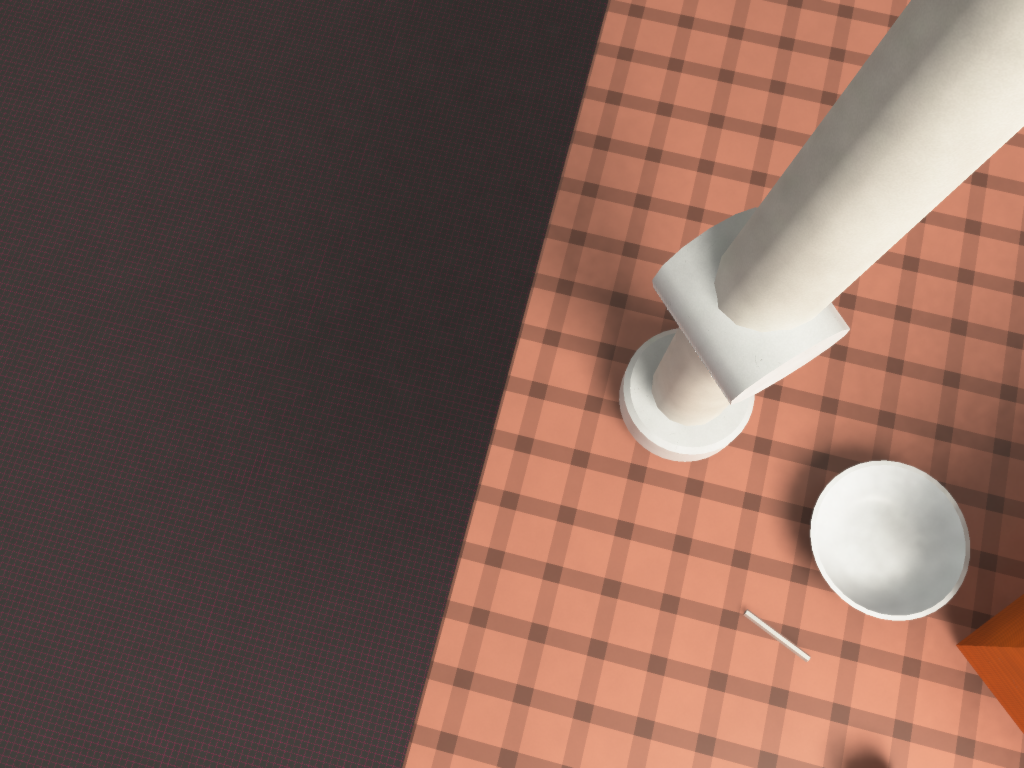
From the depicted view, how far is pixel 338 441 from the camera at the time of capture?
1.552 meters

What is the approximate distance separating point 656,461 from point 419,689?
3.137 ft

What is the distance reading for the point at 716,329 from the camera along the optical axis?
1.414 feet

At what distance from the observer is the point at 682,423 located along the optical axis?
1.963 ft

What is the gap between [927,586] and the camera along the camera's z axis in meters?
0.593

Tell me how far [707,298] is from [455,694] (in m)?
0.317

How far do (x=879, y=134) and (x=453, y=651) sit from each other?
0.428m

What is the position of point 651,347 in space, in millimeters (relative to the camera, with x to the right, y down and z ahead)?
(94, -25, 614)

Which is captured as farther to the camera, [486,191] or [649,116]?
[486,191]

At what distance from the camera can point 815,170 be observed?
328 mm

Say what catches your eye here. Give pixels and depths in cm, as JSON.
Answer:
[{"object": "bowl", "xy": [890, 540], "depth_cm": 61.1}]

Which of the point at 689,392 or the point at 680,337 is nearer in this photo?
the point at 680,337

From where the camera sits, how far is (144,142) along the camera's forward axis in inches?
66.97

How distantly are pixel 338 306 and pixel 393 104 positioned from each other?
0.410 m

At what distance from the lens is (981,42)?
0.246m

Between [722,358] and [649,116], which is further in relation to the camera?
[649,116]

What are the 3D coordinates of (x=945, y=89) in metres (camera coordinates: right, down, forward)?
(0.125, -0.085, 0.263)

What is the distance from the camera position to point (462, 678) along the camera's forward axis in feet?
1.949
